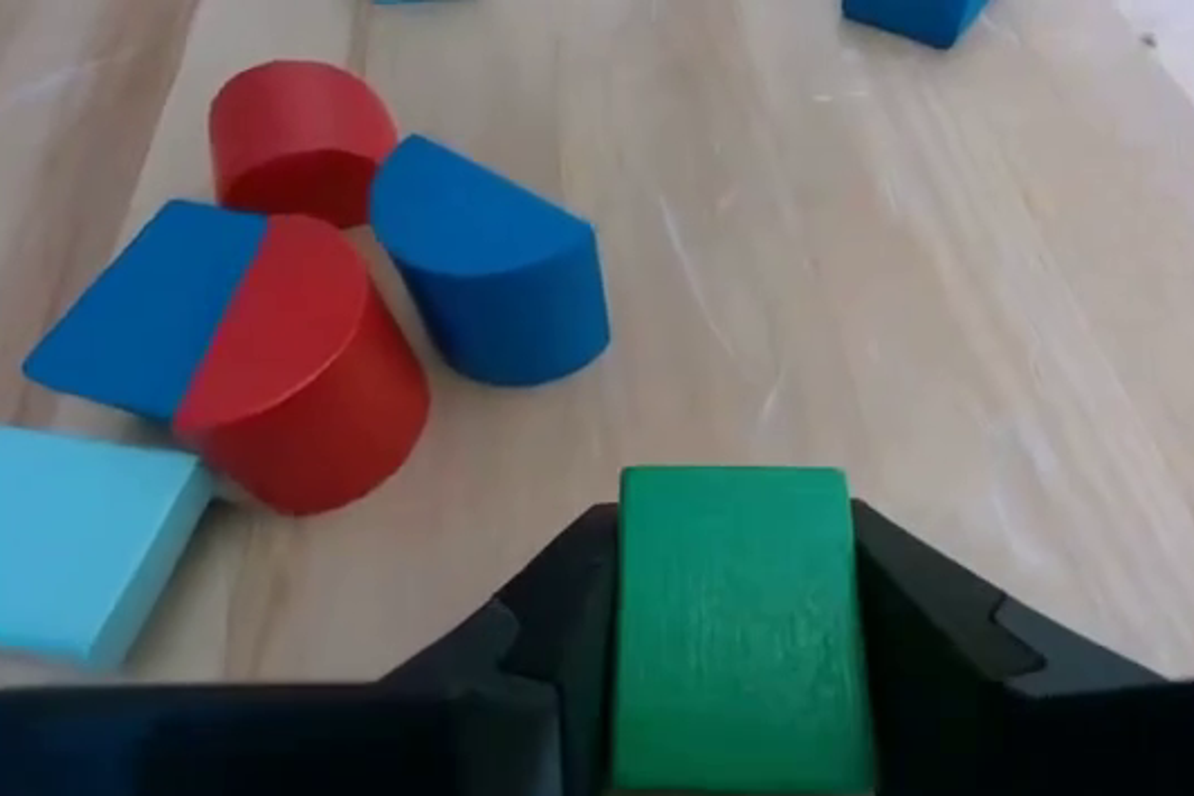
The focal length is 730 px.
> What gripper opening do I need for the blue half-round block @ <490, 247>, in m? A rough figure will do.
About 0.04 m.
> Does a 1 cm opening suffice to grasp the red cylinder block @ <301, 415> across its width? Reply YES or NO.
NO
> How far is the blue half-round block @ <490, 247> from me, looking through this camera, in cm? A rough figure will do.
It's roughly 10 cm from the lens.
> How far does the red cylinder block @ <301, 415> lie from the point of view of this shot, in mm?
Estimated at 95 mm.
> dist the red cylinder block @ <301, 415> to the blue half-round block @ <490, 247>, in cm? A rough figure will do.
I'd say 3 cm.
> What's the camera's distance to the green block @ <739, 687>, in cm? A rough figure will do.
Close to 8 cm.
